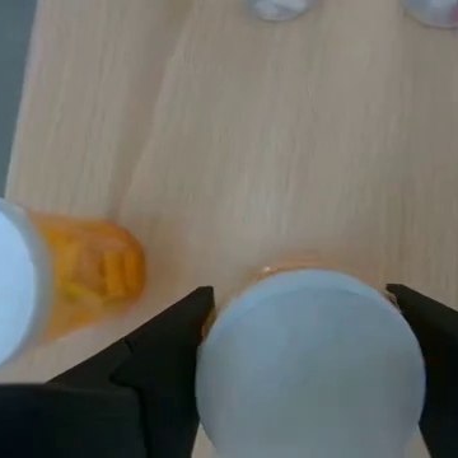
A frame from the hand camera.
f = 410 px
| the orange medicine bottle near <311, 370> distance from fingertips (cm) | 4 |
